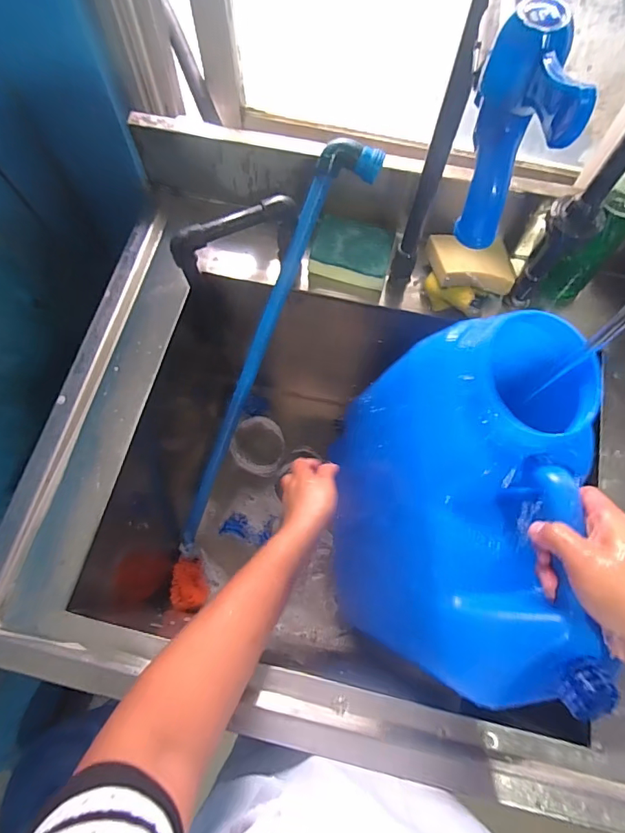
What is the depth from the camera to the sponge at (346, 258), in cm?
59.0
